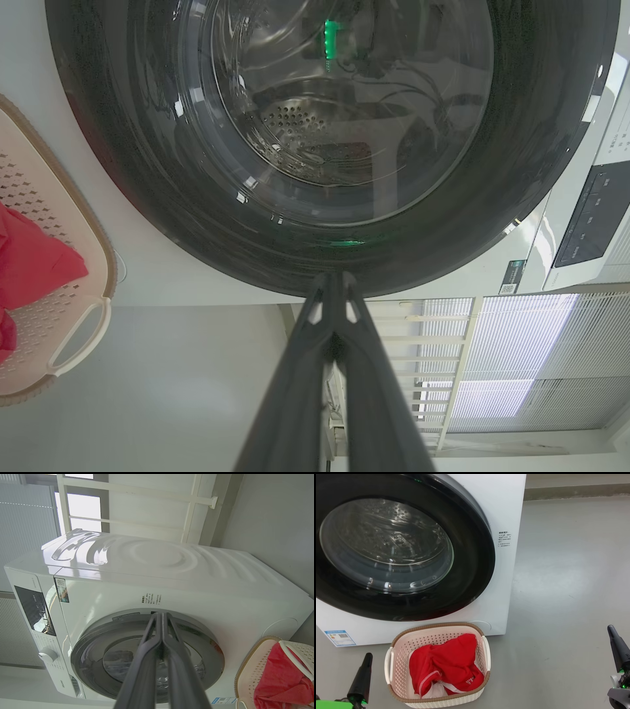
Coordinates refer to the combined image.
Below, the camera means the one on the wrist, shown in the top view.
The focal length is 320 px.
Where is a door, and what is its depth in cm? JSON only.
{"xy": [503, 184], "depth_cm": 33.3}
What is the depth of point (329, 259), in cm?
40.0
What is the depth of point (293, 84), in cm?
35.0
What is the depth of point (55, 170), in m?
0.359
